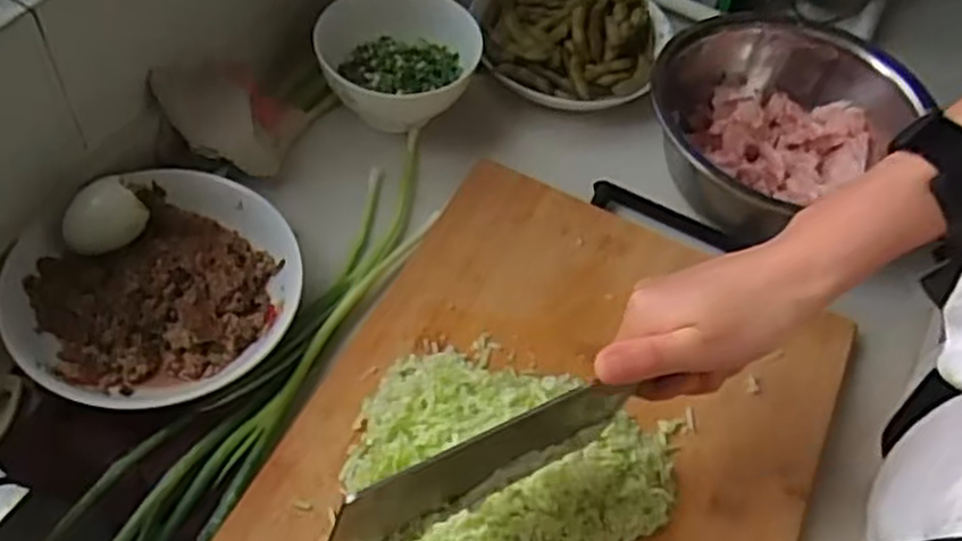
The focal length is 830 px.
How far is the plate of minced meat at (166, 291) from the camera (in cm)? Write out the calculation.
Edges: (0, 289), (302, 289)
Real size ≈ 20.0 cm
Size in pixels = 302 - 0 = 302 px
Distance from the camera = focal length * real size / size in pixels = 830 * 20.0 / 302 = 55.0 cm
